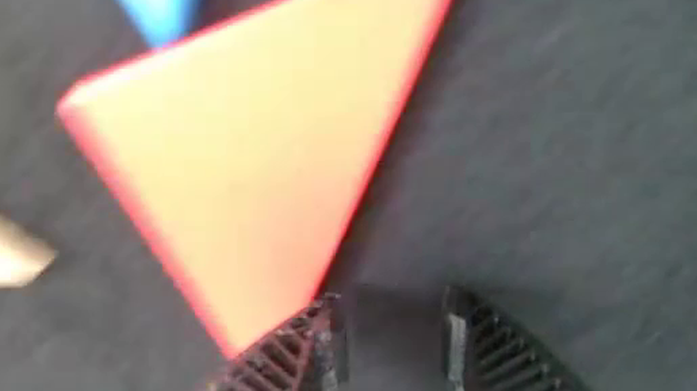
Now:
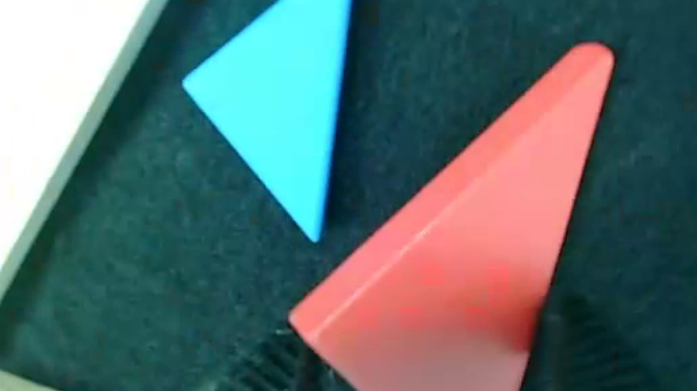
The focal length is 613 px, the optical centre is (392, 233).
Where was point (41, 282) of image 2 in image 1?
out of view
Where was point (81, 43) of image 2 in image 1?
out of view
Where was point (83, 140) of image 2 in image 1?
out of view
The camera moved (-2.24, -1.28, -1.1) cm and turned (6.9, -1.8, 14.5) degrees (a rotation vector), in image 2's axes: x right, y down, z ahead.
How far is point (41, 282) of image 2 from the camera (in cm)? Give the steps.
Match in image 1: out of view, so can't triangulate
Estimated depth ≈ 11.8 cm
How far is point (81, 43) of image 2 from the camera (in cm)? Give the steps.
Match in image 1: out of view, so can't triangulate
Estimated depth ≈ 9.8 cm
